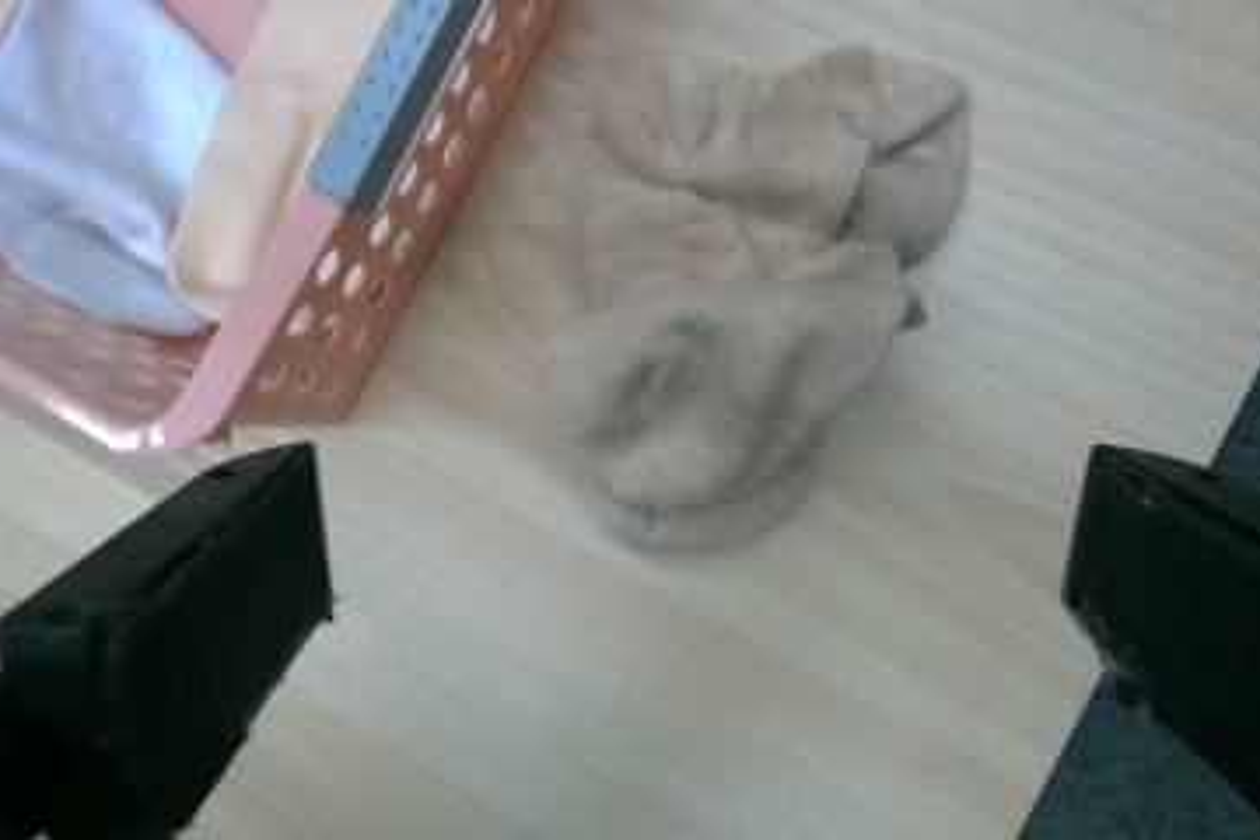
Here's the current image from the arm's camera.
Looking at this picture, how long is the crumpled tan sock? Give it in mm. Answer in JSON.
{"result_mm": 140}

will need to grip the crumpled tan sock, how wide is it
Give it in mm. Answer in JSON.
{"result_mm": 97}

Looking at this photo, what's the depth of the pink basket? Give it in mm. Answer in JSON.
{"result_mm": 210}

